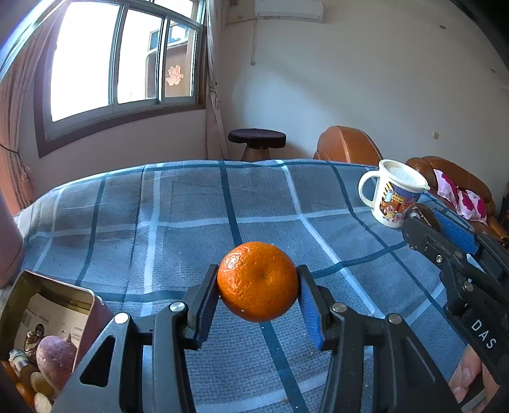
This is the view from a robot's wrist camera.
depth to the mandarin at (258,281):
9 cm
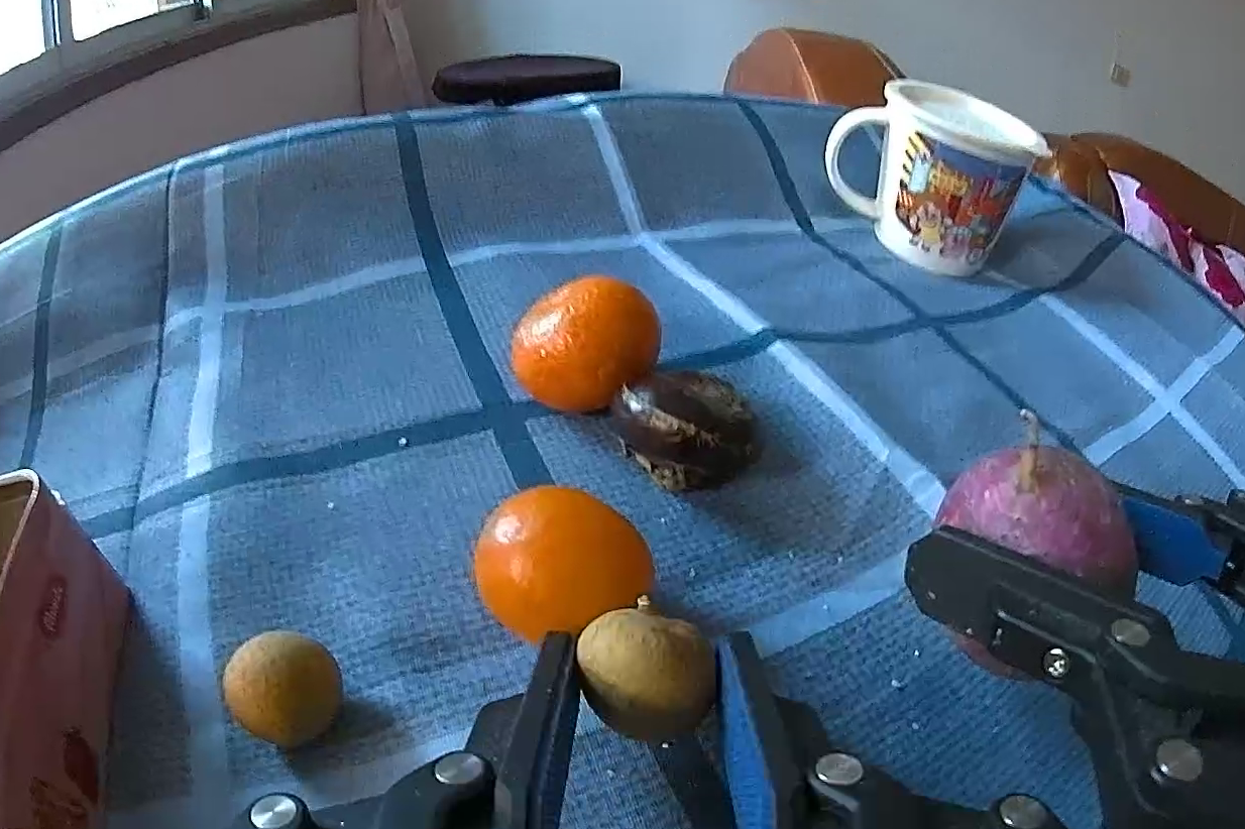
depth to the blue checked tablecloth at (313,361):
20 cm
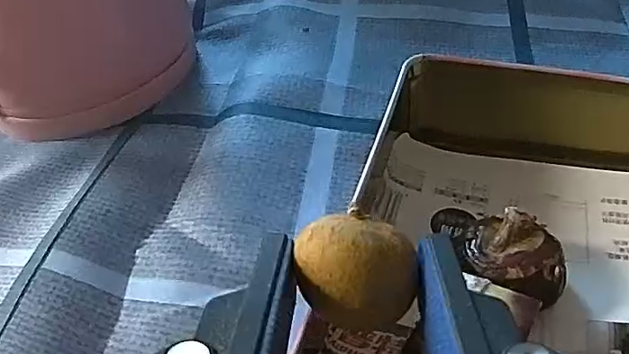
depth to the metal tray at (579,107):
22 cm
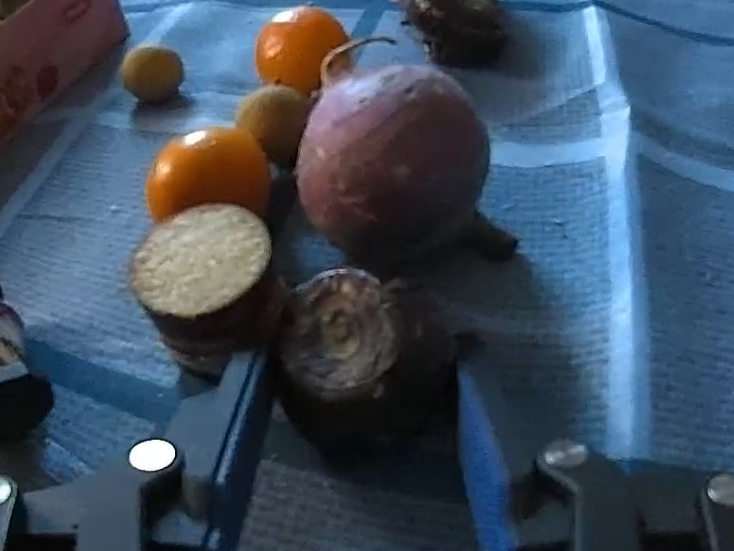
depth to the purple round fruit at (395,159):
12 cm
